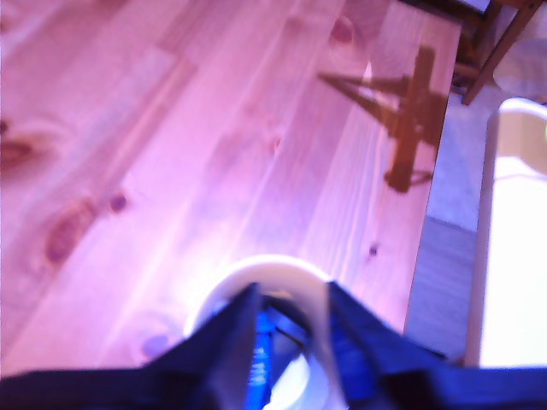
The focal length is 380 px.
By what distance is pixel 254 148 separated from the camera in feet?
1.144

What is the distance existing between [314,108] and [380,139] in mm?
71

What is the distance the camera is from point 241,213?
12.41 inches

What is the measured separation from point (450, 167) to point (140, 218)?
50.82 inches

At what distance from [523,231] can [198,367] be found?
339 mm

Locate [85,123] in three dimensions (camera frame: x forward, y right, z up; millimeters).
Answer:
(338, -166, 74)

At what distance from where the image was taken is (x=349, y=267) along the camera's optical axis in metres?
0.304

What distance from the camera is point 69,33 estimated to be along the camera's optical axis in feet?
1.265

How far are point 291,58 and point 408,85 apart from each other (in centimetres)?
12.8

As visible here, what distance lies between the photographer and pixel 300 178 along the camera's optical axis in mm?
340

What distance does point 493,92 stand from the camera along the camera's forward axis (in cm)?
157.4

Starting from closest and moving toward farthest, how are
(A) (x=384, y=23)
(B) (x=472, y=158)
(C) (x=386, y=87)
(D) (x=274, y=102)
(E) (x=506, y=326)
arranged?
(E) (x=506, y=326)
(D) (x=274, y=102)
(C) (x=386, y=87)
(A) (x=384, y=23)
(B) (x=472, y=158)

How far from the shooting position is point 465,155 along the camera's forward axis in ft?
4.585

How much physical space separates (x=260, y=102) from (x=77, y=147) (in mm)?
168

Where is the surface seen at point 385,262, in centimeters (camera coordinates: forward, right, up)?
(31.0, 8.7, -4.4)

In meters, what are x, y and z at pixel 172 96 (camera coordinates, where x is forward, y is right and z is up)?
(0.365, -0.098, 0.105)

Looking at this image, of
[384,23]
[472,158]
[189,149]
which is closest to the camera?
[189,149]

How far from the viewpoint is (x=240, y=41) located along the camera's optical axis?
415mm

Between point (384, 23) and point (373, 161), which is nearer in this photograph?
point (373, 161)

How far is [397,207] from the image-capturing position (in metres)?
0.338

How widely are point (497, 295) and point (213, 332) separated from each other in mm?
279

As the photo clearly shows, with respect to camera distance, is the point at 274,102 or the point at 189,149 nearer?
the point at 189,149
